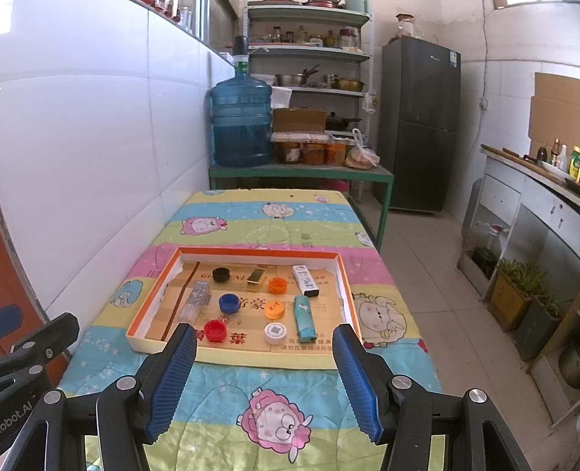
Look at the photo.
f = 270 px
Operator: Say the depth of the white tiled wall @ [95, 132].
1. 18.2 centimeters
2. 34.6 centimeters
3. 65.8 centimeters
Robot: 2
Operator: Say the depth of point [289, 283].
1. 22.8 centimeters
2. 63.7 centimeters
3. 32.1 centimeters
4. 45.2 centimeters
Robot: 4
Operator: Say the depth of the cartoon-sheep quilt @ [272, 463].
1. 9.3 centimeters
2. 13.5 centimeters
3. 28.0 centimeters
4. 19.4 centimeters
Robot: 4
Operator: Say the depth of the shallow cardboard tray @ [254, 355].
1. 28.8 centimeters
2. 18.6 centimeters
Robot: 1
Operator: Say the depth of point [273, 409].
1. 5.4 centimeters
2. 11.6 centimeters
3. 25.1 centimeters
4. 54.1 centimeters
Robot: 3
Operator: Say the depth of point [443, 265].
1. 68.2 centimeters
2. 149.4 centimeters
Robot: 2
